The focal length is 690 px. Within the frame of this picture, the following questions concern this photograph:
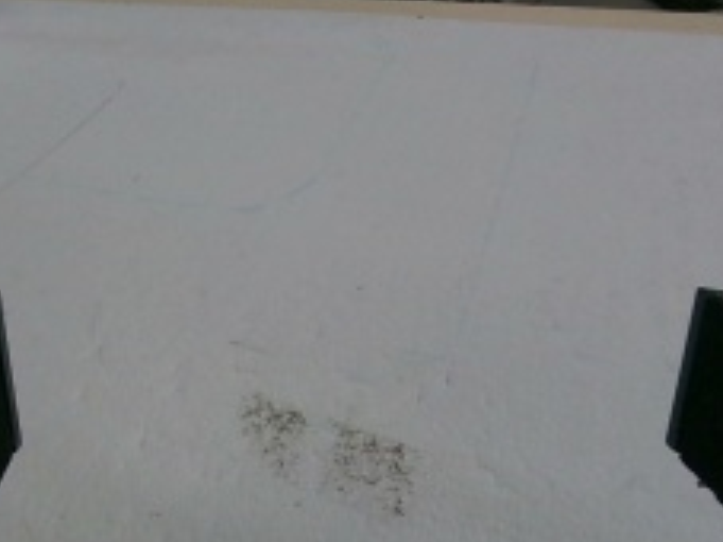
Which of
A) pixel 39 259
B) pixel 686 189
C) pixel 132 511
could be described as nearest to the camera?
pixel 132 511

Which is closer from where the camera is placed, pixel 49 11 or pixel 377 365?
pixel 377 365

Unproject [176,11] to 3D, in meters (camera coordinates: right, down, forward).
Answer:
(-0.120, -0.168, 0.439)

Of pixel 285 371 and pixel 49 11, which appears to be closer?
pixel 285 371

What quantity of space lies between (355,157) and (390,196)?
3.2 cm

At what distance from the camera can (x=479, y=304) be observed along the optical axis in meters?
0.226

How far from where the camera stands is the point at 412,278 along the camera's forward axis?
0.236 m

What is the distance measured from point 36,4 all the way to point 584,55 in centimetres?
36.4

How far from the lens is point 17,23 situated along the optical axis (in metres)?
0.440

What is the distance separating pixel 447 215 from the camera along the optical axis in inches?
10.34

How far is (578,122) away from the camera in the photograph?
310 millimetres

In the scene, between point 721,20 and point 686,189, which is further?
point 721,20

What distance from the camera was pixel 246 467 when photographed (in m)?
0.180

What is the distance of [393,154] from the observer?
29.6cm

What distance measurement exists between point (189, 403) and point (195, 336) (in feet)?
0.089

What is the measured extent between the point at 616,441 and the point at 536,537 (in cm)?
3.7

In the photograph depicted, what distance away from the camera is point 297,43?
1.278 ft

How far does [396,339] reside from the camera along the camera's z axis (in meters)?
0.215

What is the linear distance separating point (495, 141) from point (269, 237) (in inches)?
4.26

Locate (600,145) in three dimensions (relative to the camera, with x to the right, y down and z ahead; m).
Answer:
(0.095, -0.051, 0.296)

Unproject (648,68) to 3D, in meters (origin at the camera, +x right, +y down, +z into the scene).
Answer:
(0.132, -0.095, 0.347)

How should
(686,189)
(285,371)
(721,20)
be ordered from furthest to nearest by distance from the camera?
(721,20) → (686,189) → (285,371)

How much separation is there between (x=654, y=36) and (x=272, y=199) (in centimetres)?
22.6
